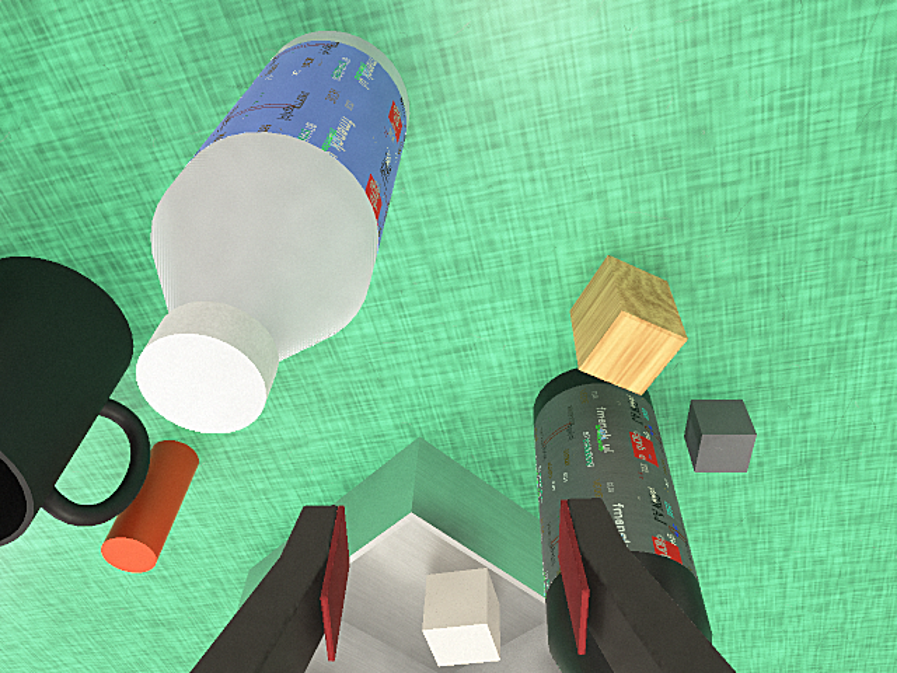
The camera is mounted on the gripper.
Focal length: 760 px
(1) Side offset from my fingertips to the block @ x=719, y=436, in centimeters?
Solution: Right: 14 cm
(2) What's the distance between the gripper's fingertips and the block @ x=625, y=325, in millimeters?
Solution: 183 mm
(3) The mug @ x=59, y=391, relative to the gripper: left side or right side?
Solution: Left
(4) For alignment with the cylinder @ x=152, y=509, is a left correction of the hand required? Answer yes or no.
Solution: Yes
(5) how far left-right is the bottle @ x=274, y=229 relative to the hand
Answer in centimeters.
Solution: Left: 5 cm
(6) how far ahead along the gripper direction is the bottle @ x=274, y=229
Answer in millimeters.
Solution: 56 mm
